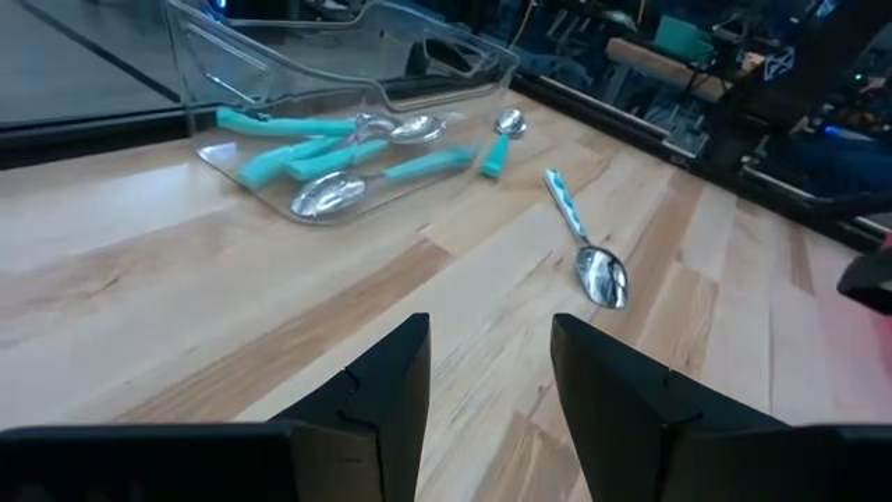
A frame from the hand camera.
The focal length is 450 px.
The distance between the lens and the teal-striped handle near (555, 183) is 461 millimeters.
Measured against the claw, the teal-striped handle near (555, 183) lies right.
